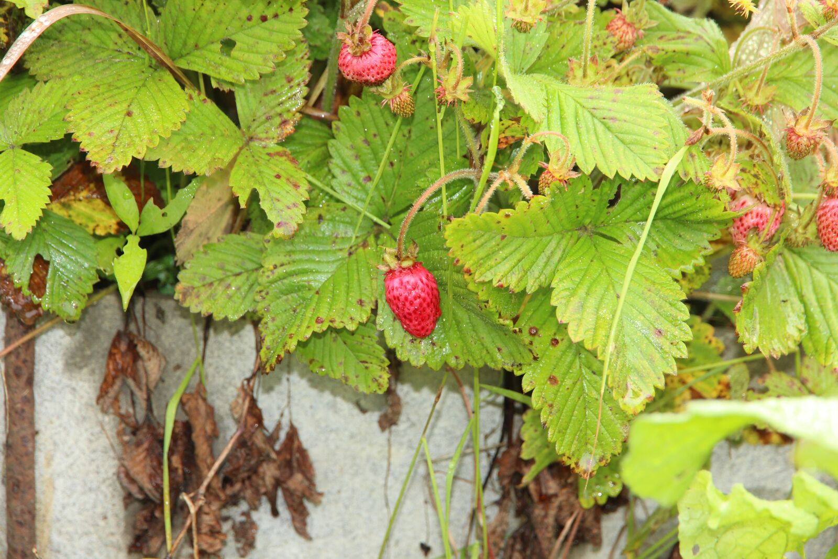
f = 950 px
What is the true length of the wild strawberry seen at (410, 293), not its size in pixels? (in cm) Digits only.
2.0
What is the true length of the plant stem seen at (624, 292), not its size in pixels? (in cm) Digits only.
7.1
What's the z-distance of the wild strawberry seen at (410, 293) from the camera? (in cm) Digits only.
19.6
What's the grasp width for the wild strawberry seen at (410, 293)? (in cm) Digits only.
1.1
